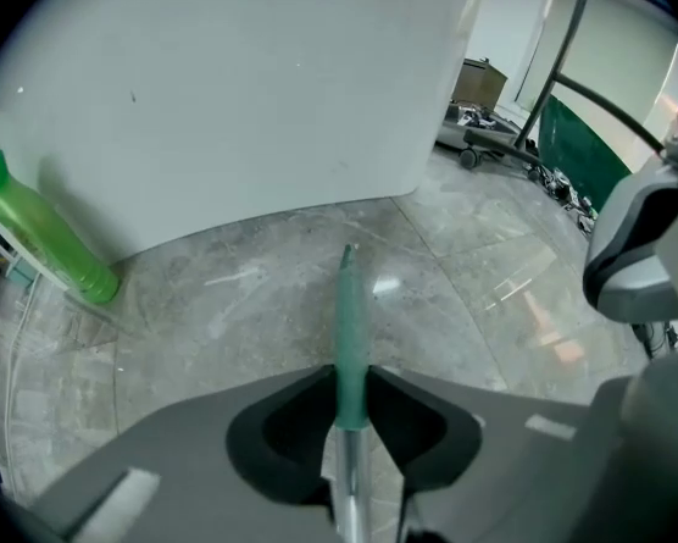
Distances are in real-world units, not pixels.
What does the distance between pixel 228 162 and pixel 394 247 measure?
22.0cm

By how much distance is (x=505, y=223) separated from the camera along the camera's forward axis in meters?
0.287

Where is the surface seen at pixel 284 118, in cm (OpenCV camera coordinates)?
(-5.9, -16.2, 16.3)

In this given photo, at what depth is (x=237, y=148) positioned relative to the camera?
171 millimetres

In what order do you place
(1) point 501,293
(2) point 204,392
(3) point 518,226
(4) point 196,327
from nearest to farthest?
(2) point 204,392, (4) point 196,327, (1) point 501,293, (3) point 518,226

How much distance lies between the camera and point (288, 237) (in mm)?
222

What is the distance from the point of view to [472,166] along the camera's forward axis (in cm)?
40.2

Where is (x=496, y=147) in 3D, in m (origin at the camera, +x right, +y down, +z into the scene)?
(0.461, -0.384, 0.383)

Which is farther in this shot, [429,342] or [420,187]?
[420,187]

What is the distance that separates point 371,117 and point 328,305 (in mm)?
222

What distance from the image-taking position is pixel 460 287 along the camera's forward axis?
195mm

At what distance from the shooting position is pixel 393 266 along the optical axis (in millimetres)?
206

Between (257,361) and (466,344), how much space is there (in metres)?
0.203

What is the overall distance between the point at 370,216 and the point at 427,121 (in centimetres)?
16.0

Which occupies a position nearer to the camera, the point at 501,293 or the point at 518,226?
the point at 501,293

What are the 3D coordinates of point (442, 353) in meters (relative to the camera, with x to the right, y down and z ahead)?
(0.098, 0.078, 0.151)

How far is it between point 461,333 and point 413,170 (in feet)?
0.804

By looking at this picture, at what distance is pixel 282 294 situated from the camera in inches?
7.09

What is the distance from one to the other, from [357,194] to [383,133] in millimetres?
91

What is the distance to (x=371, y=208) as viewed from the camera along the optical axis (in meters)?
0.263

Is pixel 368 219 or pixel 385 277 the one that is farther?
pixel 368 219

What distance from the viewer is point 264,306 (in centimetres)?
17.2

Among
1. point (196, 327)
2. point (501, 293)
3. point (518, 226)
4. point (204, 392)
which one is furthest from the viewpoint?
point (518, 226)
